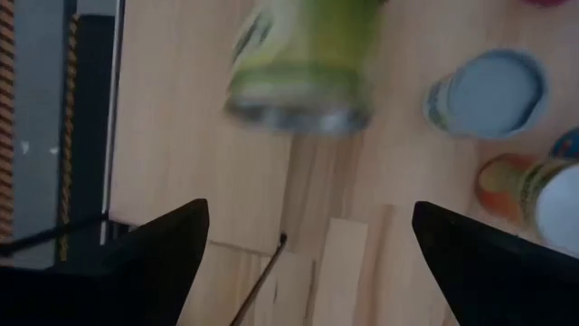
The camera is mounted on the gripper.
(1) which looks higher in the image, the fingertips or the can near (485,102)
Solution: The can near (485,102).
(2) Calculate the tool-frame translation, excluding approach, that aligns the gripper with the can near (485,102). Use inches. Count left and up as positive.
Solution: (-5.1, 1.0)
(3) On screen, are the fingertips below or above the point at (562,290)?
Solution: Above.
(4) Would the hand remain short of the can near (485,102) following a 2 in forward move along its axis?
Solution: Yes.
